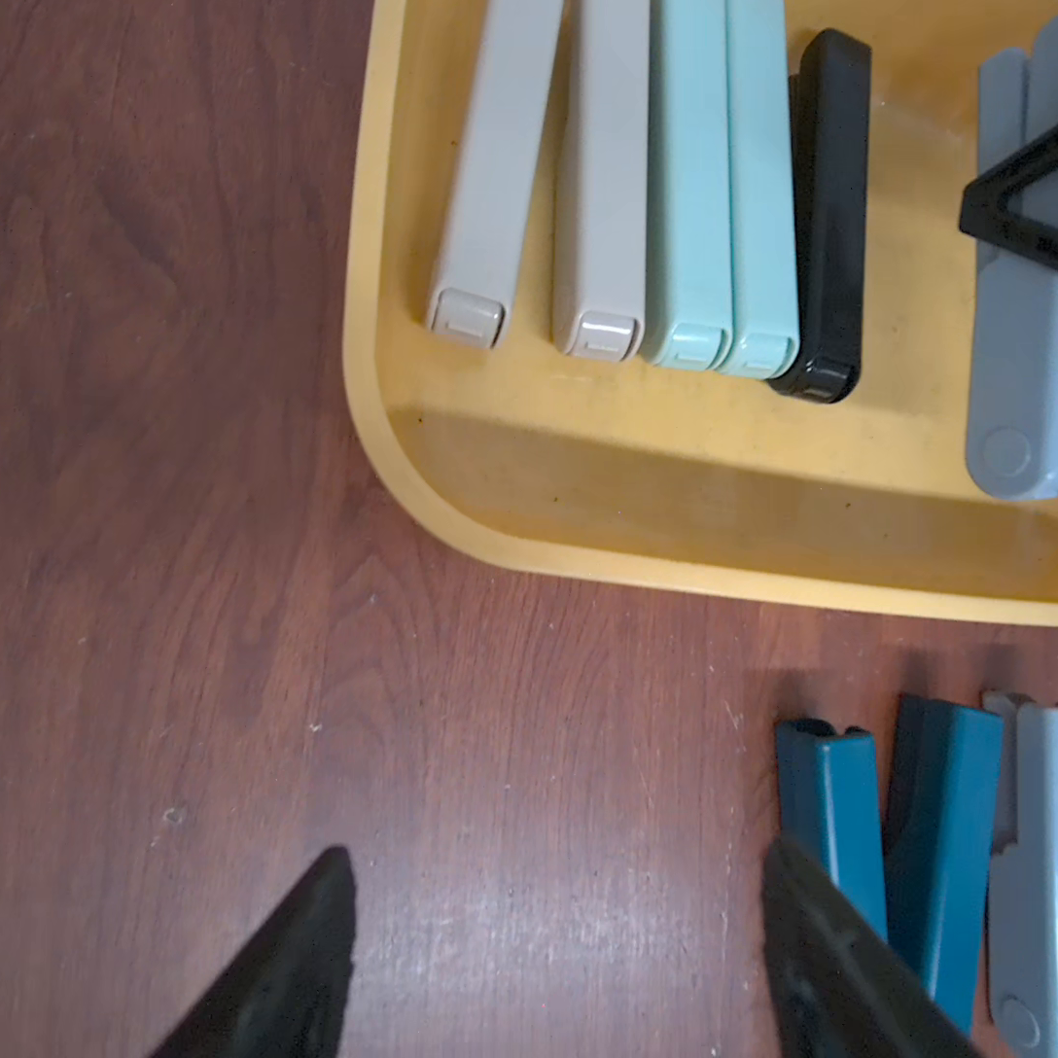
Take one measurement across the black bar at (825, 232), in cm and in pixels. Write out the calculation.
Actual size ≈ 14.6 cm
Edges: (813, 402), (840, 32)
Size in pixels = √((840 - 813)² + (402 - 32)²) = 371 px
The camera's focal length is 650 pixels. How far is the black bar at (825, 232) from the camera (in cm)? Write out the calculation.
Depth = focal length · actual size / size in pixels = 650 · 14.6 / 371 = 25.6 cm
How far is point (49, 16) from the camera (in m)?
0.209
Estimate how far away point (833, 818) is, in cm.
23.8
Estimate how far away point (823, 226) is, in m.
0.257
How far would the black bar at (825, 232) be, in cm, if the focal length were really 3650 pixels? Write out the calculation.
Depth = focal length · actual size / size in pixels = 3650 · 14.6 / 371 = 143.6 cm
